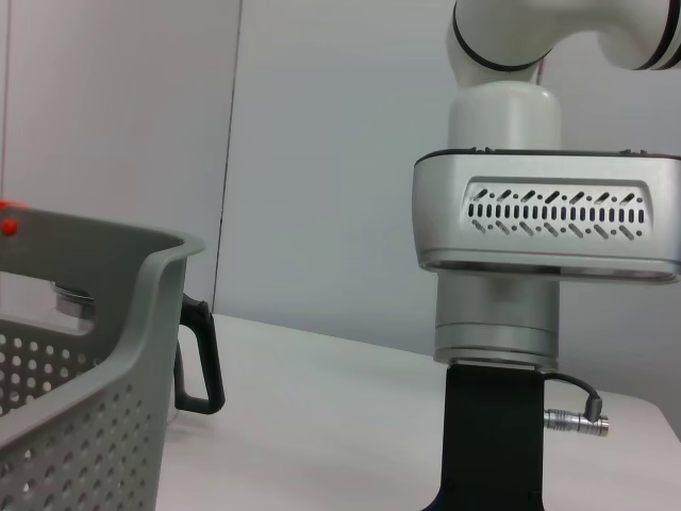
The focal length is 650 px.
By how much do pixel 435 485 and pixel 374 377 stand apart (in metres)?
0.226

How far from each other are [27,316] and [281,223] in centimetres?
38.2

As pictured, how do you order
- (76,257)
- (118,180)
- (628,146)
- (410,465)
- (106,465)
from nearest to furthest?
(106,465), (76,257), (410,465), (118,180), (628,146)

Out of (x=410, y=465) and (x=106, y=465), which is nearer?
(x=106, y=465)

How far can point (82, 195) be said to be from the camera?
0.614 metres

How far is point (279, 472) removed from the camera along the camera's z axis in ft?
1.597

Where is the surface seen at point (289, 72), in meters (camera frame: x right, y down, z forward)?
(-0.056, -0.245, 0.850)

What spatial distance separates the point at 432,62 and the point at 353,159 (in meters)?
0.156

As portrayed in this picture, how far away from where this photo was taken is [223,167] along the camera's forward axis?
0.886 metres

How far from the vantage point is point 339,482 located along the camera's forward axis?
0.482m

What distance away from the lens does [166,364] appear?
289 mm

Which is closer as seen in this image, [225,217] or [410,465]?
[410,465]

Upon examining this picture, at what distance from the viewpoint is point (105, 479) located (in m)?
0.247

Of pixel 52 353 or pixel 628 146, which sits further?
pixel 628 146

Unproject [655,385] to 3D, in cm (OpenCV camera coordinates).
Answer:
(40.8, 16.0, 82.7)

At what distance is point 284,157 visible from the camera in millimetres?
869

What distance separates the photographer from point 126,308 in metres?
0.332

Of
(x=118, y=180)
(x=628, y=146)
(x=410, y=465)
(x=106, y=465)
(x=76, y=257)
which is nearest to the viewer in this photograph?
(x=106, y=465)

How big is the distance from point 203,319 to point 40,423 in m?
0.323

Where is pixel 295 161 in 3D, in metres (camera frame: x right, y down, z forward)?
(-0.051, -0.132, 0.867)

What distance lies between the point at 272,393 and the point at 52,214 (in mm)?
345

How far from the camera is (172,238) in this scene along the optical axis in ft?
1.028

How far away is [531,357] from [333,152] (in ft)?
1.969
